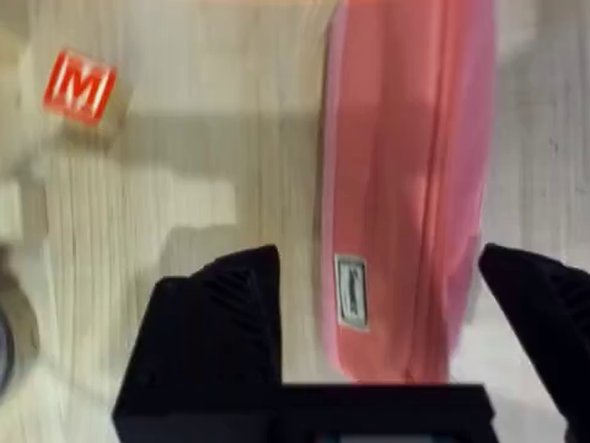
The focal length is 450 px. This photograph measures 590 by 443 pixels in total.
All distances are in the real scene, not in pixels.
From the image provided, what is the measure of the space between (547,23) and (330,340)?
22.2 cm

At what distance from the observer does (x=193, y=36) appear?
251mm

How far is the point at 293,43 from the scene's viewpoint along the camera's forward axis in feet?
0.838

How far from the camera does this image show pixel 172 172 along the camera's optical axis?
253 mm

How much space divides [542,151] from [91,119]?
0.253 metres

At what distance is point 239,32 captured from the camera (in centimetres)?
25.3

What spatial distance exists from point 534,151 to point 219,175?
0.610 feet

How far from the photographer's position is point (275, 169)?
0.258m

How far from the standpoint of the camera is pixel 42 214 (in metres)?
0.242

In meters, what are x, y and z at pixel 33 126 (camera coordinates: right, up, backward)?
(-0.146, 0.053, -0.245)

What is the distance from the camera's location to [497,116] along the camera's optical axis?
0.267 m

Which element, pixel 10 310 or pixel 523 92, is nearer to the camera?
pixel 10 310

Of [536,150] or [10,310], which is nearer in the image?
[10,310]

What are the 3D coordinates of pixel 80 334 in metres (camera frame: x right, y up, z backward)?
(-0.124, -0.065, -0.253)

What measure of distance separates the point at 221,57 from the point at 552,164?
0.669 feet

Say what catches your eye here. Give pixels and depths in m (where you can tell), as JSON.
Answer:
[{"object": "block", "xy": [79, 86], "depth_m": 0.218}, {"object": "small white label", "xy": [353, 292]}]

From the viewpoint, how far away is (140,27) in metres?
0.248
